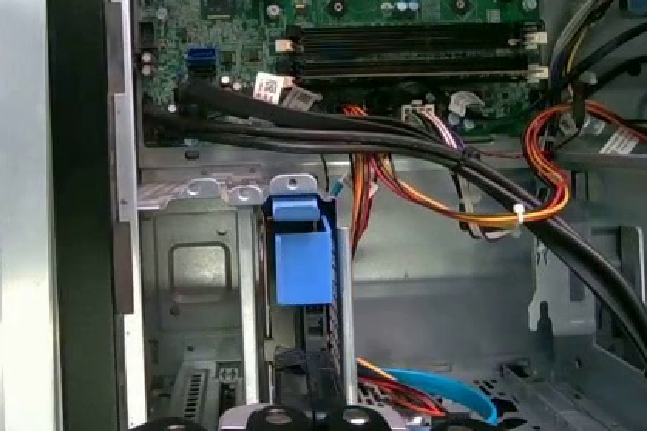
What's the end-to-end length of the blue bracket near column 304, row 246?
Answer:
About 4.0 cm
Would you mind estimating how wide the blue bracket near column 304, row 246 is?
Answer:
About 2.2 cm
